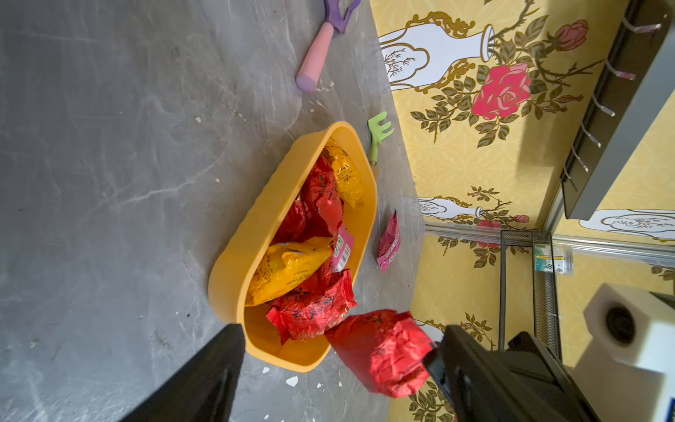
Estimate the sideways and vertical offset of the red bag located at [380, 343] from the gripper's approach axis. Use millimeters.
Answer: right by 28 mm, down by 62 mm
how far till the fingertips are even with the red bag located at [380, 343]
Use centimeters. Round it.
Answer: about 4 cm
